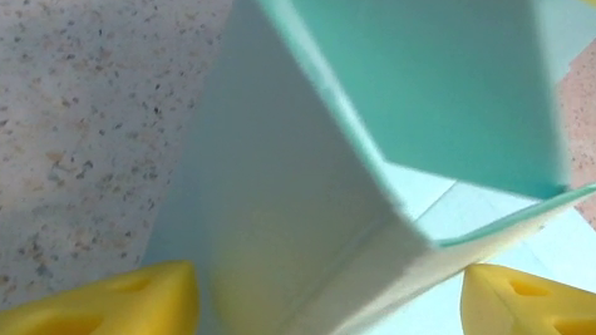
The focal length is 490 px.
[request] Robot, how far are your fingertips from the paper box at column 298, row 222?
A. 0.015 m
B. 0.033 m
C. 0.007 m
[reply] B
